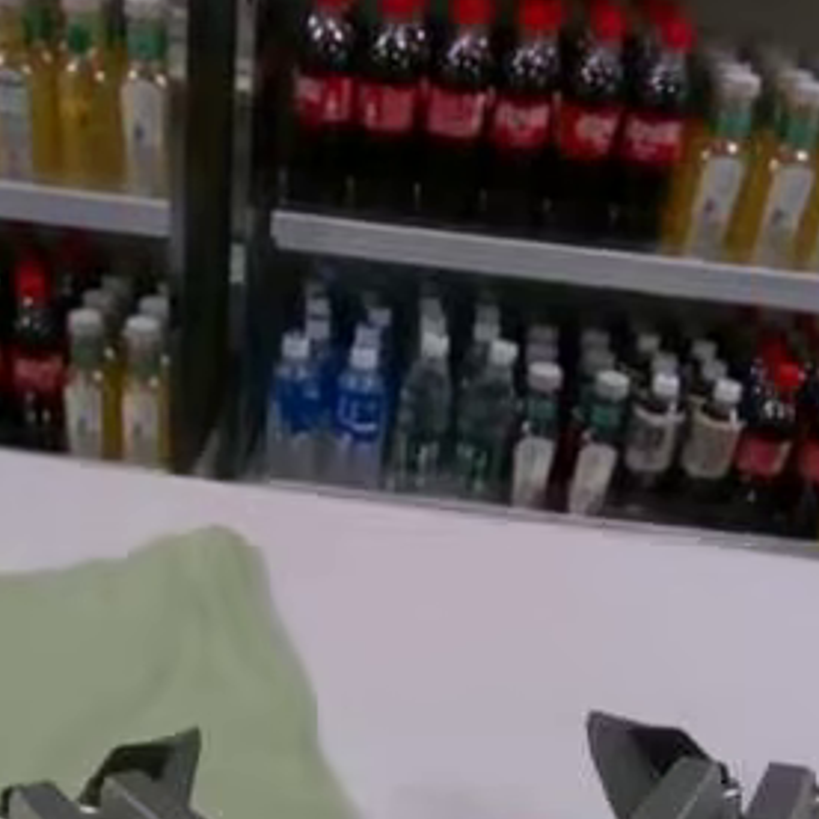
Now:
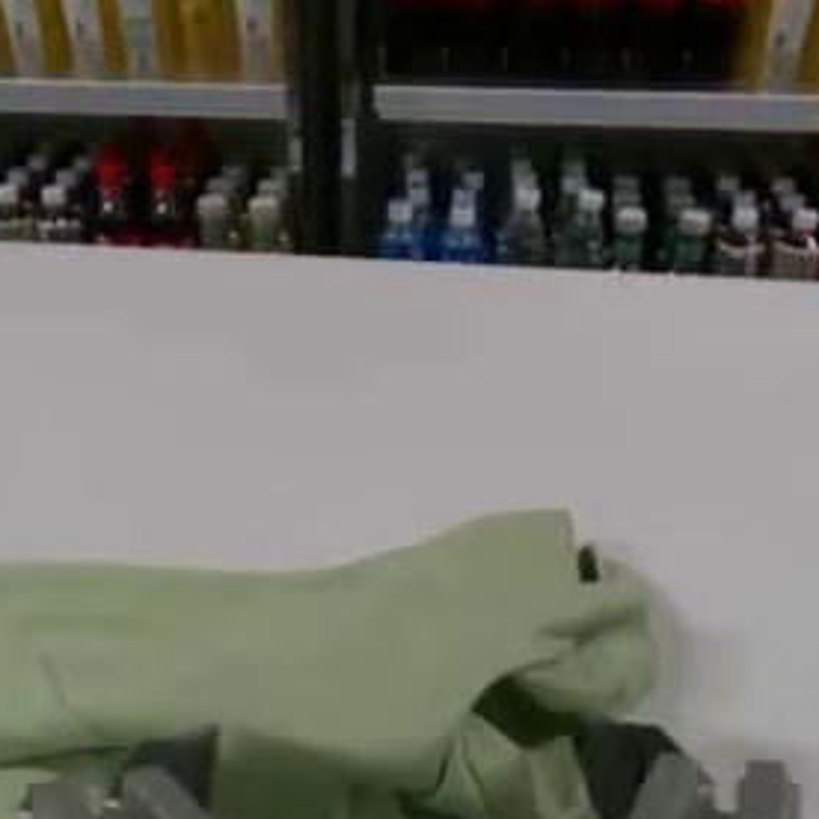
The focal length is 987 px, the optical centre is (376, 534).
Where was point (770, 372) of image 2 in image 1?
[724, 713]
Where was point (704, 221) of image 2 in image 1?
[623, 384]
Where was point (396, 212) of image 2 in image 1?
[291, 346]
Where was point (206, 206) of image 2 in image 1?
[78, 321]
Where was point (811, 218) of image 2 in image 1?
[733, 390]
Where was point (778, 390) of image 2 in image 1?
[737, 747]
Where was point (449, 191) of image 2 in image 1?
[352, 328]
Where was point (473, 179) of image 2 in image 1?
[379, 316]
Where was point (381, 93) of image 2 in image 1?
[279, 219]
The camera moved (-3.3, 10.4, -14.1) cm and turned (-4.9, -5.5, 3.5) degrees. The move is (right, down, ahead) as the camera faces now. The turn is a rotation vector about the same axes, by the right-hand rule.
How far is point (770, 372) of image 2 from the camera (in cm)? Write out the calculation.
Same point in image 1: (724, 713)
Lens distortion: small
With the camera's turn undone = (724, 713) rotated by (4.9, 5.5, -3.5) degrees = (838, 607)
Shift in y = 607 - 372 = 235 px
Pixels from centre = 607 - 534 = 73 px
Depth = (focal length * move down - pixels from centre * move ahead) / shift = (987 * 10.4 - 73 * (-14.1)) / 235 = (10264.8 - (-1029.3)) / 235 = 11294.1 / 235 = 48.1 cm
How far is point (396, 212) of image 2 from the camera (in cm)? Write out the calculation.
Same point in image 1: (291, 346)
Lens distortion: small
With the camera's turn undone = (291, 346) rotated by (4.9, 5.5, -3.5) degrees = (371, 261)
Shift in y = 261 - 212 = 49 px
Pixels from centre = 261 - 534 = -273 px
Depth = (focal length * move down - pixels from centre * move ahead) / shift = (987 * 10.4 - (-273) * (-14.1)) / 49 = (10264.8 - 3849.3) / 49 = 6415.5 / 49 = 130.9 cm
